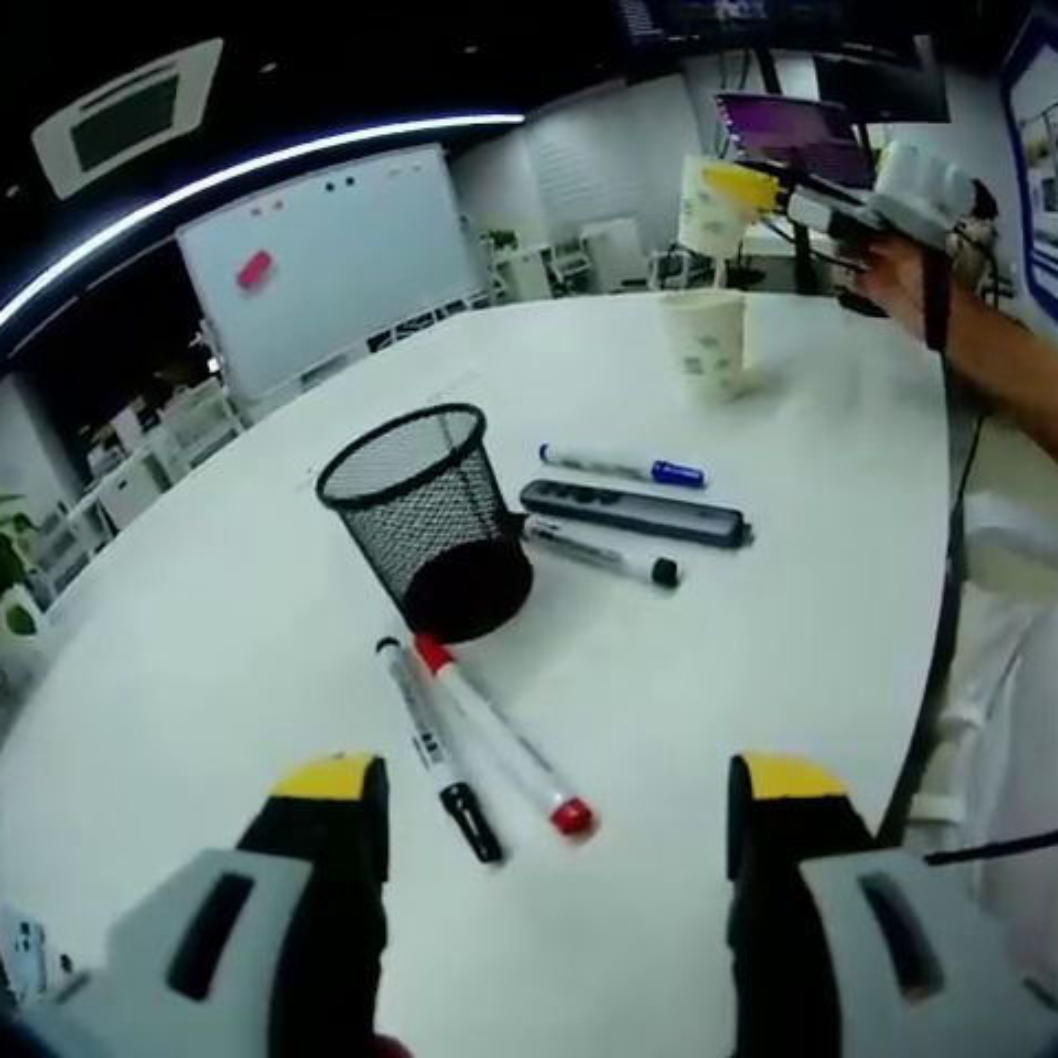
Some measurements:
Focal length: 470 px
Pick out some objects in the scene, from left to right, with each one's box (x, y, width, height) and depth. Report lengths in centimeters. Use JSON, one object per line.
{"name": "white chair", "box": [159, 381, 88, 100], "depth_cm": 243.1}
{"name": "whiteboard", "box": [176, 145, 307, 256], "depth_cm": 99.5}
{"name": "red whiteboard eraser", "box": [236, 249, 37, 42], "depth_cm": 91.5}
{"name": "black mesh pen holder", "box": [315, 403, 218, 238], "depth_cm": 18.5}
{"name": "black marker", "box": [377, 637, 128, 227], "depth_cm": 15.7}
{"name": "red marker", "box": [414, 635, 181, 203], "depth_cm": 15.9}
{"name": "dark gray remote", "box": [520, 478, 232, 71], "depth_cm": 25.8}
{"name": "blue marker", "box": [538, 443, 170, 46], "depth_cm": 30.0}
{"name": "white chair", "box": [547, 238, 46, 57], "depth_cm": 426.1}

